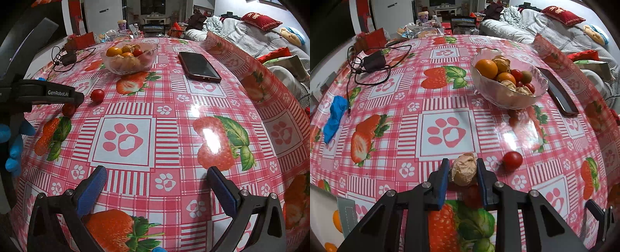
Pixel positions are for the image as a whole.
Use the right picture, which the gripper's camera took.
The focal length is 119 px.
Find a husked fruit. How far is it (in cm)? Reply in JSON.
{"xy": [464, 170], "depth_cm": 9.9}
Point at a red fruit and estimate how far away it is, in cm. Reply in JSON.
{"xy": [472, 196], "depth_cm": 10.1}
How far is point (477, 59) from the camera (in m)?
0.16
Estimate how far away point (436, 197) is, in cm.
6.9
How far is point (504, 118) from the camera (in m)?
0.16
